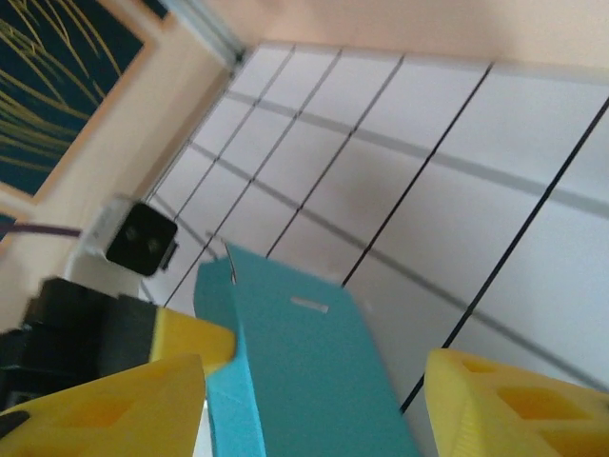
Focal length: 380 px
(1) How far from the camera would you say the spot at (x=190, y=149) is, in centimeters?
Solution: 59.4 cm
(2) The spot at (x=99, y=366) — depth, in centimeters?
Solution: 18.3 cm
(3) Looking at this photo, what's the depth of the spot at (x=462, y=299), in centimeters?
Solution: 26.5 cm
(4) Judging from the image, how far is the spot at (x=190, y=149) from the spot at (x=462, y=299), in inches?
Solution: 18.7 in
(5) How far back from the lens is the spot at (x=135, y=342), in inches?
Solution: 6.9 in
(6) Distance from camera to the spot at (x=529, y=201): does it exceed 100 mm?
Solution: yes
